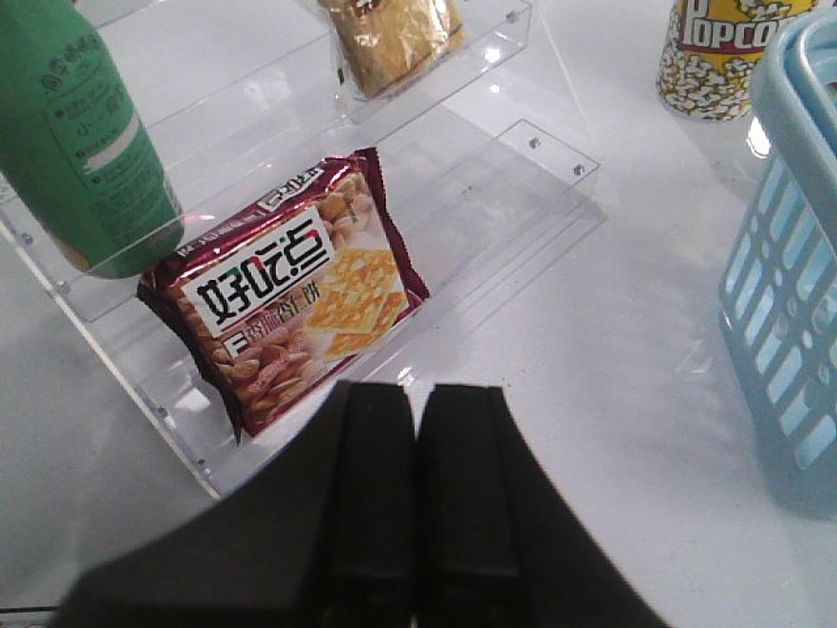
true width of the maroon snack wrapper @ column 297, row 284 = 13.6 cm
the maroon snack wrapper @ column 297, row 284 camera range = 34.9 cm
